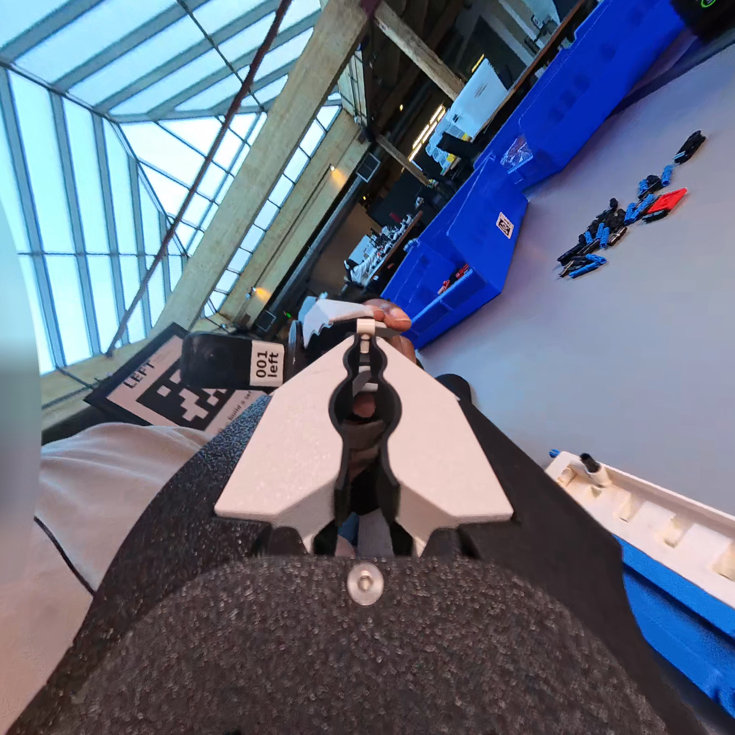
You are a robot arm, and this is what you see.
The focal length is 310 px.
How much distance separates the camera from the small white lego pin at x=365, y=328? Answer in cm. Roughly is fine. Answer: 14 cm
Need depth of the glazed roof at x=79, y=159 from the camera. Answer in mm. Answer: 4444 mm
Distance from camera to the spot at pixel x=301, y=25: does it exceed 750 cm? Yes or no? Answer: No
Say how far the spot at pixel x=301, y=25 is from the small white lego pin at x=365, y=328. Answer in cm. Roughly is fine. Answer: 703 cm
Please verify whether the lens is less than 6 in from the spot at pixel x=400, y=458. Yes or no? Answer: Yes
